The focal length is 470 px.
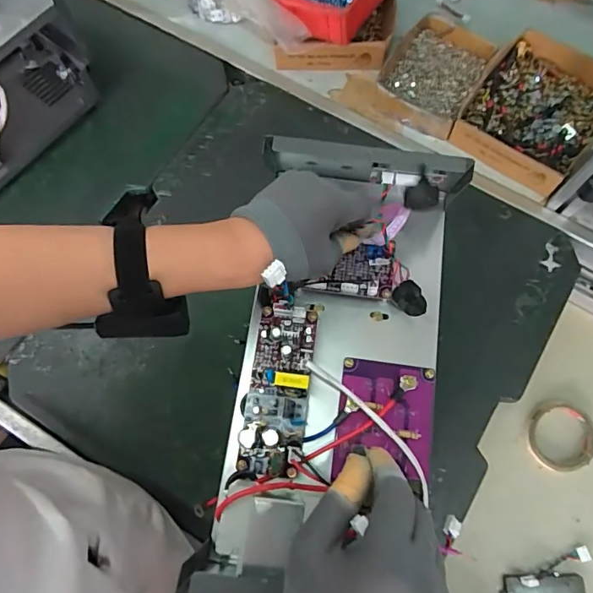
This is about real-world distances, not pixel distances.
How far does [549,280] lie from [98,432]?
64.4cm

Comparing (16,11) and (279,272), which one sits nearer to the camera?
(279,272)

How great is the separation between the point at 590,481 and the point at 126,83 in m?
0.93

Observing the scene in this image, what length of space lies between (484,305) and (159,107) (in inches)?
23.46

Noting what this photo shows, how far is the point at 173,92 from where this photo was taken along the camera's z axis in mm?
780

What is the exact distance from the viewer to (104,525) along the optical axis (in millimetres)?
355

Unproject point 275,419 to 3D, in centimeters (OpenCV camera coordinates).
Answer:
(-1.7, 10.5, 40.0)

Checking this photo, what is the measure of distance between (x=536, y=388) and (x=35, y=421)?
69.4cm

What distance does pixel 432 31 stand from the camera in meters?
0.77

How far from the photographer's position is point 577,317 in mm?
688

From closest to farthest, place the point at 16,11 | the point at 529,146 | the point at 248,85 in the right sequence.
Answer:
the point at 16,11
the point at 529,146
the point at 248,85

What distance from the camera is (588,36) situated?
2.662 feet

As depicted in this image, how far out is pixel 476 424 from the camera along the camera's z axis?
598 millimetres

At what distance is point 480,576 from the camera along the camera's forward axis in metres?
0.61

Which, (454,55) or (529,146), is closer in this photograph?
(529,146)

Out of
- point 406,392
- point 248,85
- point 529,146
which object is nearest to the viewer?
point 406,392

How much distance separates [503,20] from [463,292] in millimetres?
530

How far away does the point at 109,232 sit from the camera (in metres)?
0.34

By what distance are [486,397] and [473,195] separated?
0.969 feet

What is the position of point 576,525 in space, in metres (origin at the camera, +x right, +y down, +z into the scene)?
(0.384, 0.315, 0.631)

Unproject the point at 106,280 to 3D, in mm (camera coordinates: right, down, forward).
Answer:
(-130, -11, 326)

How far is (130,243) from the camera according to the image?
1.106 ft

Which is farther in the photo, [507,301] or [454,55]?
[454,55]
